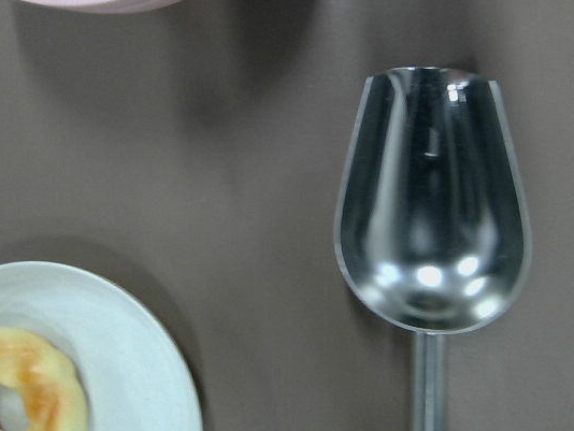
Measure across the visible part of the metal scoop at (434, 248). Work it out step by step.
Physical size ≈ 10.0 cm
Edges: (335, 248), (530, 248)
Size in pixels = 530 − 335 = 195 px
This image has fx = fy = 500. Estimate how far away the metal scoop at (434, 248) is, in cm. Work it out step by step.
Depth = focal length × physical size ÷ size in pixels = 500 × 10.0 ÷ 195 = 25.6 cm
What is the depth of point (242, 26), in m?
0.308
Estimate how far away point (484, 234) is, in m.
0.262
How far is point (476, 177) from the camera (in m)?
0.269
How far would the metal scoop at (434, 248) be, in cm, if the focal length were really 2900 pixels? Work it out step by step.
Depth = focal length × physical size ÷ size in pixels = 2900 × 10.0 ÷ 195 = 148.7 cm
